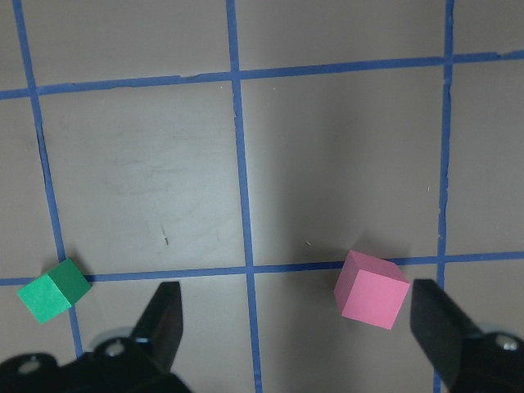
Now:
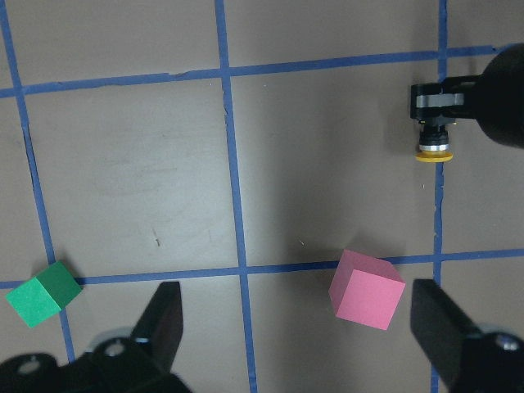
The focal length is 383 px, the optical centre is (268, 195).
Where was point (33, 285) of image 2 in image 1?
[45, 281]
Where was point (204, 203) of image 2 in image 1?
[212, 203]
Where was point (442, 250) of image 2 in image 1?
[446, 251]
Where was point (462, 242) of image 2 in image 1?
[465, 244]
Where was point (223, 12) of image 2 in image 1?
[234, 17]
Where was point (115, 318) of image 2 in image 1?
[123, 315]
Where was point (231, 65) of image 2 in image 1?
[241, 68]
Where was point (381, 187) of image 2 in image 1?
[387, 190]
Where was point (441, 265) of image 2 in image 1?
[445, 267]
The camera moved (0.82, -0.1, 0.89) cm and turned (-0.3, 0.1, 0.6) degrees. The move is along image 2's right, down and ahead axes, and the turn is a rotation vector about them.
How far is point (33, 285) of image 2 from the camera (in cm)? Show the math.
Same point in image 1: (45, 281)
Lens distortion: small
Corrected for the turn = (45, 281) rotated by (0.3, -0.1, -0.6) degrees = (45, 281)
Parallax in x = 45 - 33 = 12 px
Pixels from centre = 45 - 268 = -223 px
Depth = (focal length × move right - pixels from centre × move ahead) / parallax = (383 × 0.82 - (-223) × 0.89) / 12 = (314.06 - (-198.47)) / 12 = 512.53 / 12 = 42.7 cm
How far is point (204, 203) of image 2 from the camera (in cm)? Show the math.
Same point in image 1: (212, 203)
Lens distortion: small
Corrected for the turn = (212, 203) rotated by (0.3, -0.1, -0.6) degrees = (211, 202)
Parallax in x = 211 - 204 = 7 px, too small to triangulate
Depth ≈ 45.5 cm
